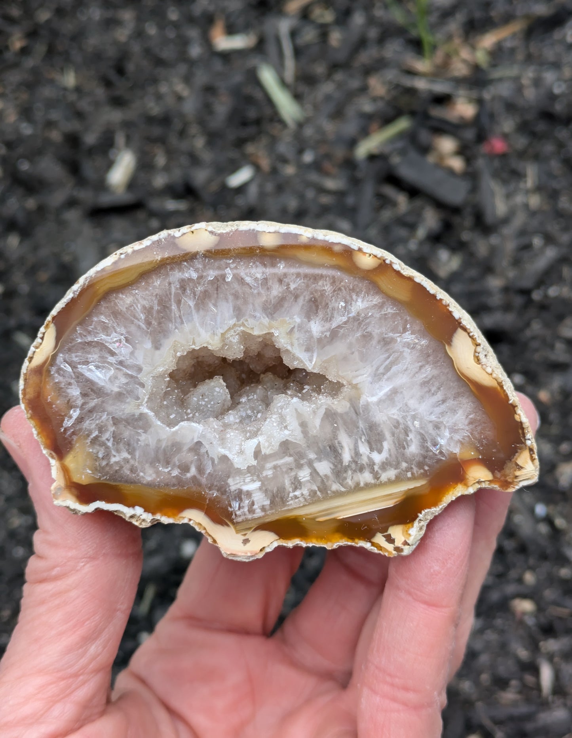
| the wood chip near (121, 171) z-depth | 511 millimetres |
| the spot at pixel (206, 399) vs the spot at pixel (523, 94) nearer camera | the spot at pixel (206, 399) |
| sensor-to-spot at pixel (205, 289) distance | 335 millimetres |
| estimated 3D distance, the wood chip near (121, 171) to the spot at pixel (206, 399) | 202 millimetres |
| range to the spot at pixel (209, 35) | 527 millimetres |
